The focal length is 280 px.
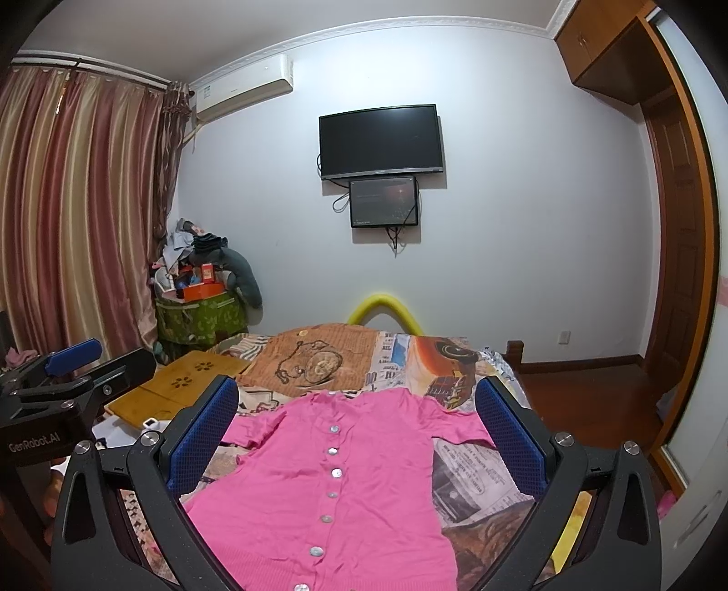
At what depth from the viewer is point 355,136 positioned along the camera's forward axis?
56.82 inches

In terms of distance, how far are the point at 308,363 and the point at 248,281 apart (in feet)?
3.70

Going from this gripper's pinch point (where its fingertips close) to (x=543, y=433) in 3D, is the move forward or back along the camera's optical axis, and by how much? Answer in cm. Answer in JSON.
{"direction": "back", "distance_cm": 6.2}

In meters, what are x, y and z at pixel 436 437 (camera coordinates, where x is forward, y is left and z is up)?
(0.433, -0.142, -0.234)

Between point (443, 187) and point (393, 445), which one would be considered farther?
point (443, 187)

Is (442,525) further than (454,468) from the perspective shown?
No

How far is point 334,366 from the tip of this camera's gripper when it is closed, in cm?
72.6

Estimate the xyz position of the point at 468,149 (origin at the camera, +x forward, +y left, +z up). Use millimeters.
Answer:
(1360, -660, 893)

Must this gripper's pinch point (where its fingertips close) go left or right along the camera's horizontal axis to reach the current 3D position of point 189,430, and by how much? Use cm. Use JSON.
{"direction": "left", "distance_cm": 5.4}

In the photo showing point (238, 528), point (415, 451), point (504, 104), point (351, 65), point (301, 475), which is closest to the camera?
point (238, 528)

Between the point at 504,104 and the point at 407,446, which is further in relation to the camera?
the point at 504,104

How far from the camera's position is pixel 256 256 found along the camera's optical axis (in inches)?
72.93

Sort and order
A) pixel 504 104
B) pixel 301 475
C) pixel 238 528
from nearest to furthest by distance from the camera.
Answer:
pixel 238 528, pixel 301 475, pixel 504 104

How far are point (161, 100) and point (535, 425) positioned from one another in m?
2.79

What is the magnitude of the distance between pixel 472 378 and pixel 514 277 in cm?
106.4

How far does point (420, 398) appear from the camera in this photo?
54.9 cm

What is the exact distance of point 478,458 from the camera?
14.31 inches

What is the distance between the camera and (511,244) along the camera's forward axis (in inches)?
56.44

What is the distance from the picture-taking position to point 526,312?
1498 millimetres

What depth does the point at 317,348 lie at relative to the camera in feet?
3.03

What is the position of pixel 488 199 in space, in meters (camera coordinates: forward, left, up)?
(1.406, -0.771, 0.596)

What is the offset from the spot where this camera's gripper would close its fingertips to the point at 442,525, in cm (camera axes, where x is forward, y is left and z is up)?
(14.1, -11.3, -25.6)

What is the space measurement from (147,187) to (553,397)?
312.0cm

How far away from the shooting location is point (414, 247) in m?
1.59

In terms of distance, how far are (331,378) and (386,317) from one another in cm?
99.4

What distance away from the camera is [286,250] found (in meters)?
1.79

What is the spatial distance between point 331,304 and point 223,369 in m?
0.96
